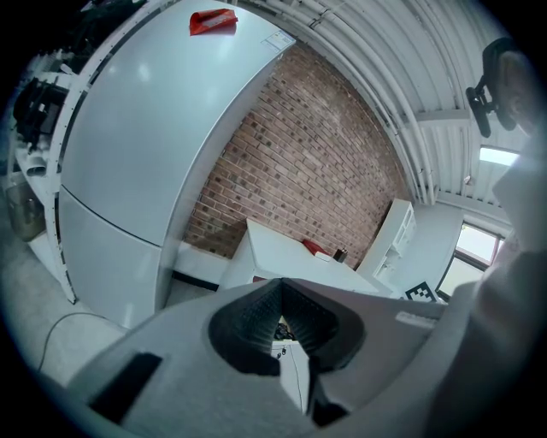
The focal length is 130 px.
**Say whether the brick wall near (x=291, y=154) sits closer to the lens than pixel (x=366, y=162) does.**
yes

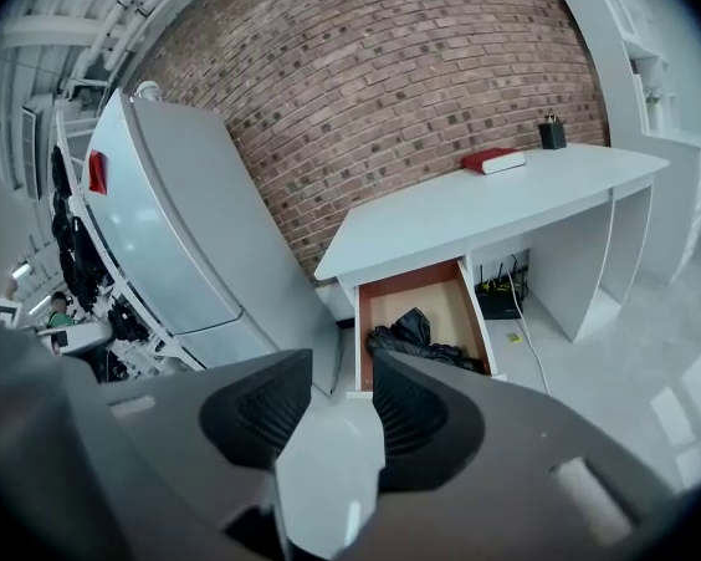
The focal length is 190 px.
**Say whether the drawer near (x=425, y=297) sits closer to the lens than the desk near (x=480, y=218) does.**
no

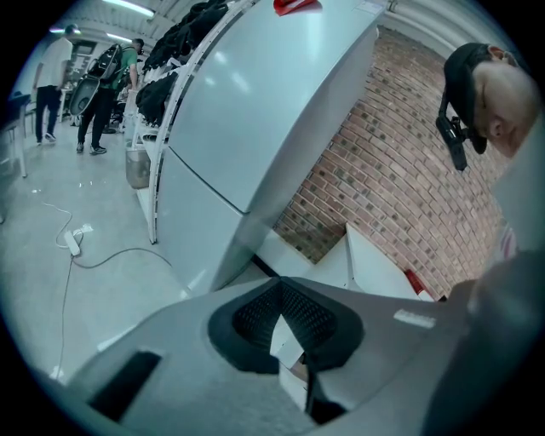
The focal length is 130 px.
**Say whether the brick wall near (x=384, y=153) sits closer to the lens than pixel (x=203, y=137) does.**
no

